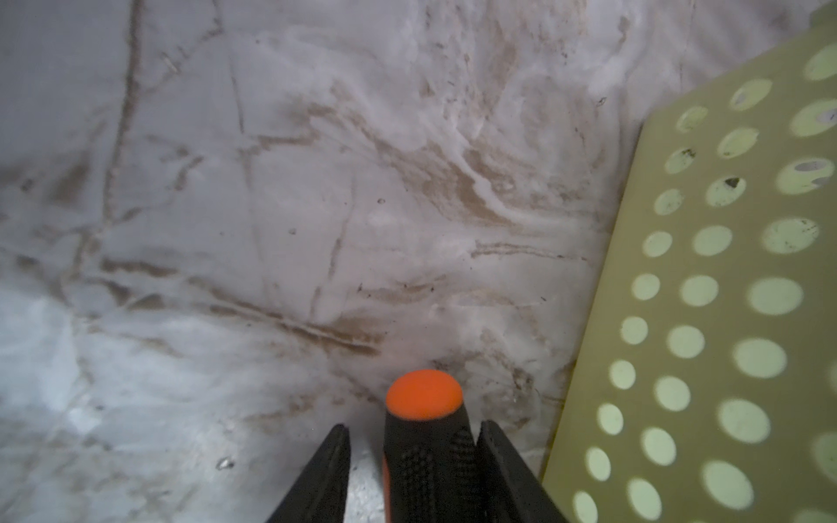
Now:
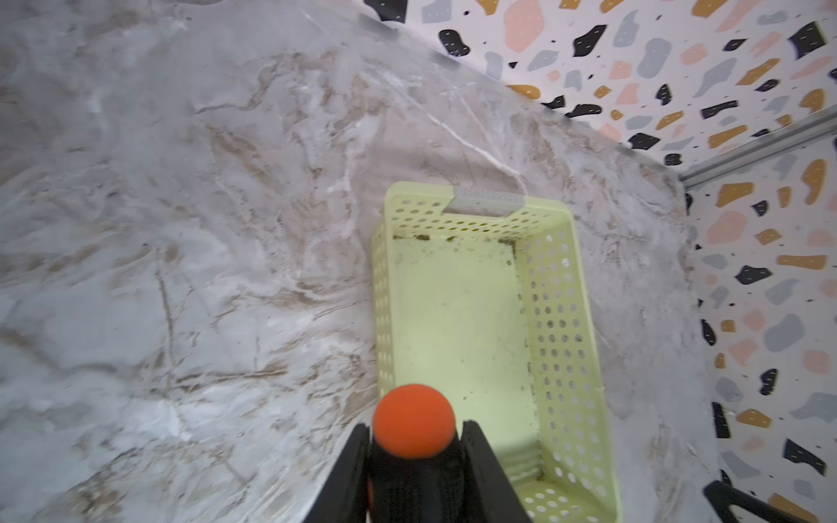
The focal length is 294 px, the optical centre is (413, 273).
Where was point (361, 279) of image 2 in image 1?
[593, 208]
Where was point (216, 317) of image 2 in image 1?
[259, 140]
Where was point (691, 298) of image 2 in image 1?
out of view
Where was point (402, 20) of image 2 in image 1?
out of view
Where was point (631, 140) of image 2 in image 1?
out of view
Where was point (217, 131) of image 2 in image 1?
out of view
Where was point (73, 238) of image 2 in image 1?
out of view
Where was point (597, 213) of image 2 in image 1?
out of view
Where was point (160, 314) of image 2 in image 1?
[107, 55]
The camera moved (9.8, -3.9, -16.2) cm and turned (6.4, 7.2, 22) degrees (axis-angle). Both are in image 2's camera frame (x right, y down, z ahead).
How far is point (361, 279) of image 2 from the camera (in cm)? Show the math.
In image 1: (593, 208)
Lens distortion: small
Corrected for the turn = (593, 208) rotated by (-6.4, -7.2, -22) degrees = (515, 193)
Shift in x = 515 - 361 = 154 px
Pixels from centre = 515 - 413 = 102 px
Depth = (focal length * move right - pixels from centre * move ahead) / shift = (294 * 9.8 - 102 * (-16.2)) / 154 = (2881.2 - (-1652.4)) / 154 = 4533.6 / 154 = 29.4 cm
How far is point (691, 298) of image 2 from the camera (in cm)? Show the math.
In image 1: out of view, so can't triangulate
Depth: about 51.9 cm
